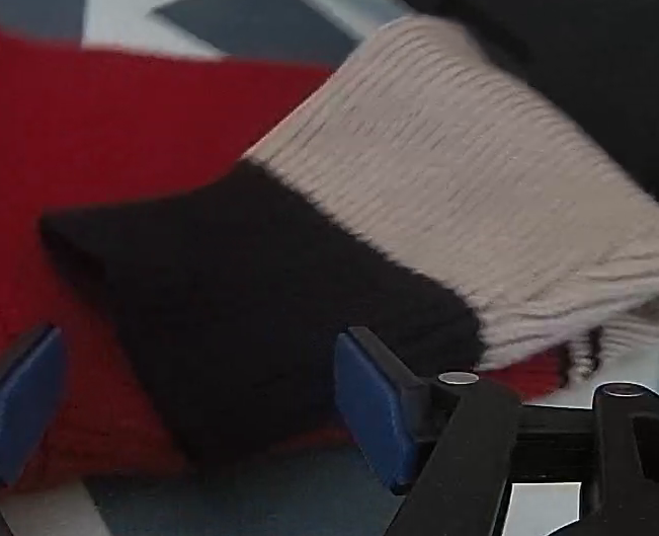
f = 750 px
- viewer distance to the bench @ (236,3): 35.9 cm
- Distance (pixel (361,359), the bench @ (236,3)): 28.7 cm
- pixel (142,510) z distance from camera: 16.4 cm
- camera range to pixel (280,425): 16.4 cm
- depth of pixel (486,482): 7.5 cm
- camera proximity pixel (60,487) vs pixel (361,359): pixel (361,359)
